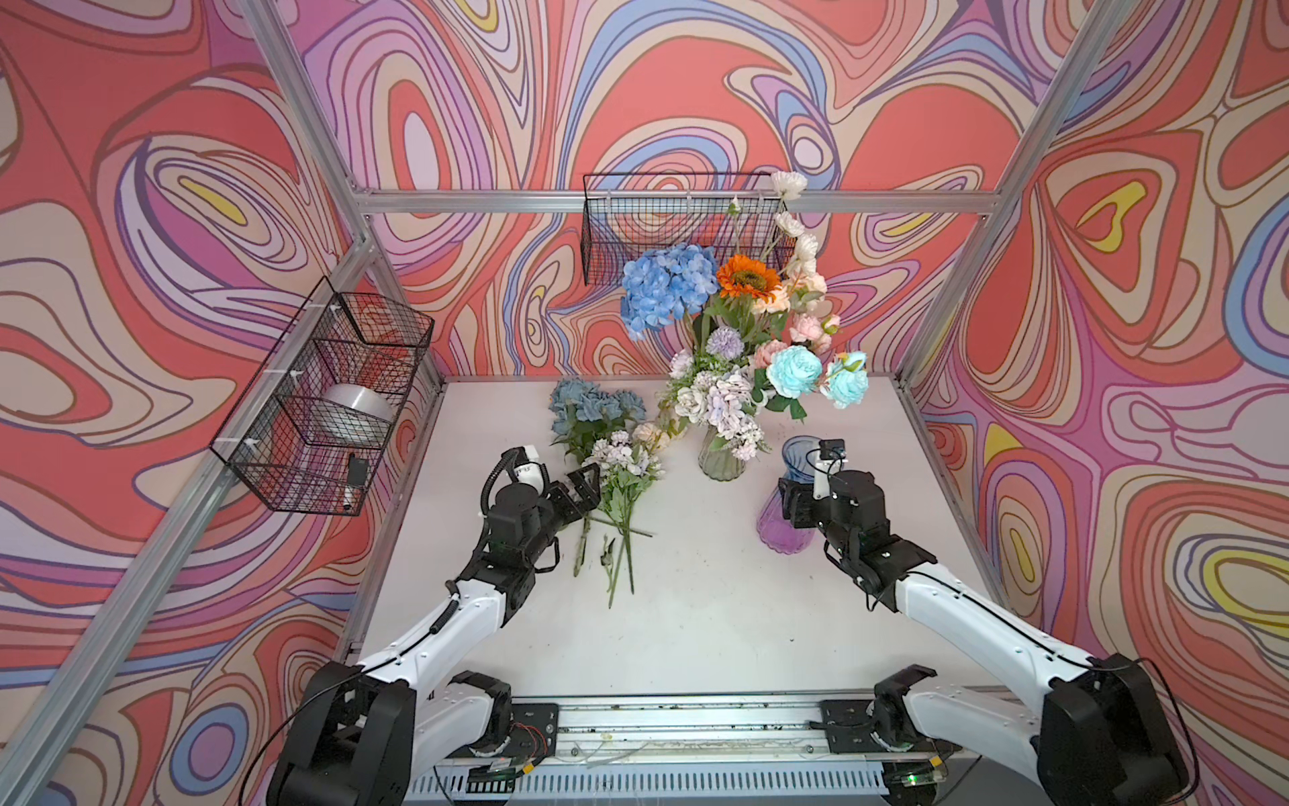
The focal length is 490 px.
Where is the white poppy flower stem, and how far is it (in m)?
(788, 183), 0.767 m
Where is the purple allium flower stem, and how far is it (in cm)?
(724, 342), 82.2 cm
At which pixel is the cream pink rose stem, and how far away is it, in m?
(800, 291), 0.853 m
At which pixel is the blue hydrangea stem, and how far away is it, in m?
(664, 285), 0.722 m
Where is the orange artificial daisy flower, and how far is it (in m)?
(740, 274), 0.771 m
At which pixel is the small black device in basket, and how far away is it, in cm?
(357, 471), 74.1 cm
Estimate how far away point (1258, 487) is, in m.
0.543
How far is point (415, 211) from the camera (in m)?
0.955
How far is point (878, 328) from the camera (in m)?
1.191
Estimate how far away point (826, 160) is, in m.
0.911
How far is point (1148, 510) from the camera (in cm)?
66.3
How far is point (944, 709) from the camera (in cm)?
58.7
